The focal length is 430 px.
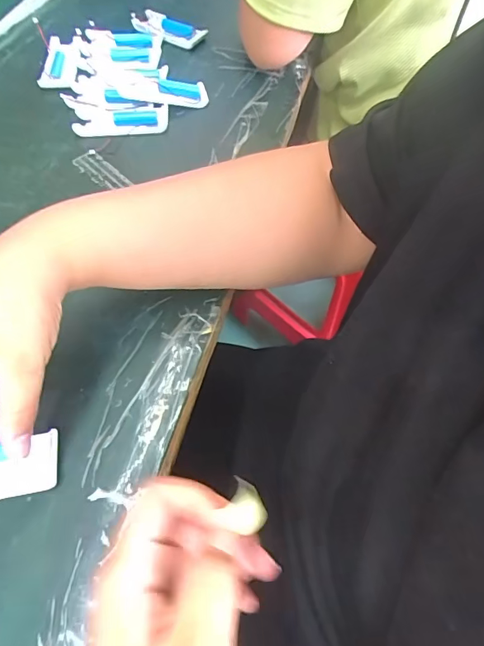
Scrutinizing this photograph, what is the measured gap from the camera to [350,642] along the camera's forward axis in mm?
267

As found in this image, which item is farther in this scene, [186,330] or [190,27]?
[190,27]

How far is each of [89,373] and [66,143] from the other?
29.1 centimetres

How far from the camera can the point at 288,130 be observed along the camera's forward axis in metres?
0.502

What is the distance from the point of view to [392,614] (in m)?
0.231

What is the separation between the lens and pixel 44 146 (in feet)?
1.571

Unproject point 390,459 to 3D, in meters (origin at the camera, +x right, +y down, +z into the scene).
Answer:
(0.090, 0.083, 0.264)

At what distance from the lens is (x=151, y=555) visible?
0.659ft

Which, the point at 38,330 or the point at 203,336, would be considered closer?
the point at 38,330

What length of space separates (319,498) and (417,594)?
0.106 m

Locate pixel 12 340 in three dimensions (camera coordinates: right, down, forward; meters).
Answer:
(-0.134, 0.010, 0.253)

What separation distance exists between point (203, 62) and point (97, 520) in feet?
1.789

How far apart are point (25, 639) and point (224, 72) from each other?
0.600 metres

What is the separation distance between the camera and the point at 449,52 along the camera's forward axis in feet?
0.938

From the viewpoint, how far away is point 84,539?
11.25 inches

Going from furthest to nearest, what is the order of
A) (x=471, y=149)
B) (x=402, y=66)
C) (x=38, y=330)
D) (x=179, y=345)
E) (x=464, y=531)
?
(x=402, y=66) → (x=179, y=345) → (x=38, y=330) → (x=471, y=149) → (x=464, y=531)

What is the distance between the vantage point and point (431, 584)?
20.8cm

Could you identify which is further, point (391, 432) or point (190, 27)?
point (190, 27)

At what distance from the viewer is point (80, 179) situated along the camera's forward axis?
0.461 meters

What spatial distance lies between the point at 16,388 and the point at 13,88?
449 millimetres

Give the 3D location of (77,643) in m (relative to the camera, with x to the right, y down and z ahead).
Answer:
(-0.098, 0.190, 0.256)

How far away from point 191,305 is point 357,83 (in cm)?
37.7

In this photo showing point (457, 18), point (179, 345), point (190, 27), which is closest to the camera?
point (179, 345)
